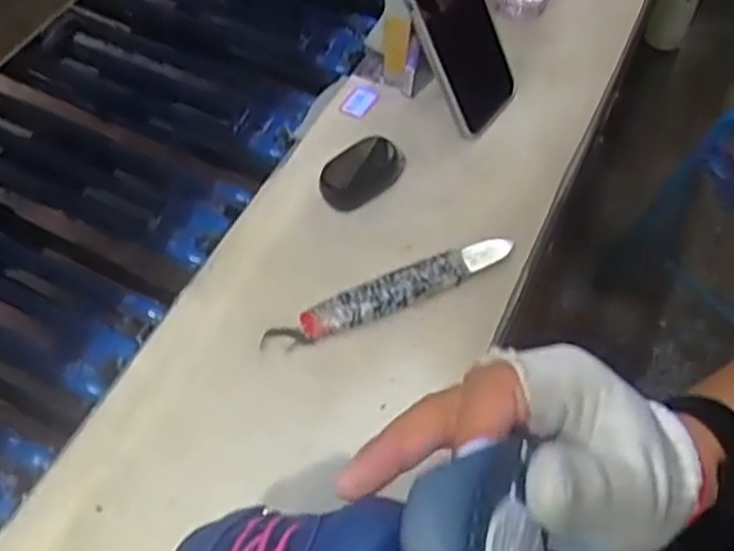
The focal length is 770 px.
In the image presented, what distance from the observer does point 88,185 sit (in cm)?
71.7

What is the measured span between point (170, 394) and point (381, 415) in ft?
0.476

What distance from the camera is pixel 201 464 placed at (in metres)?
0.510

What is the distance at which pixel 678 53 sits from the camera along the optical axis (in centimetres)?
175.9

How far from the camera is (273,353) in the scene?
550 mm

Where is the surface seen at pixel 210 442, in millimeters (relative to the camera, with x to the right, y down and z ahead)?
(-104, 110, 518)

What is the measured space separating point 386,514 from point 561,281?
112.7cm

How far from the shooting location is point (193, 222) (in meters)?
0.702

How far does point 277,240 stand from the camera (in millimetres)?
589

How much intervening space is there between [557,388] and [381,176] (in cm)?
35.1

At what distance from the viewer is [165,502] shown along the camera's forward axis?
0.496 meters

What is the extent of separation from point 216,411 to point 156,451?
46mm

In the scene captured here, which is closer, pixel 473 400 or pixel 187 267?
pixel 473 400

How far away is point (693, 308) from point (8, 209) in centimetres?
109.6

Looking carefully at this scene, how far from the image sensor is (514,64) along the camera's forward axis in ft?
2.255

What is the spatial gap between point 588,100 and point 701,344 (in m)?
0.803

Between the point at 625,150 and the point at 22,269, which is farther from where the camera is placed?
the point at 625,150

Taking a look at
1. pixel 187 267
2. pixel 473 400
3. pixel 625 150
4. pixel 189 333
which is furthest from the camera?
pixel 625 150

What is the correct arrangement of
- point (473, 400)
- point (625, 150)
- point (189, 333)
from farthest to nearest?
point (625, 150) → point (189, 333) → point (473, 400)

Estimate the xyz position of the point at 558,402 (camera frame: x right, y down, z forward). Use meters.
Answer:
(0.073, 0.048, 0.296)

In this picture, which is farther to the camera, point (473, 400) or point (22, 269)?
point (22, 269)

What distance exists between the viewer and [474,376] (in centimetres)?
30.5

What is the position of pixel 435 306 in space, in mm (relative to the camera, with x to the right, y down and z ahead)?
(49, 22, 557)
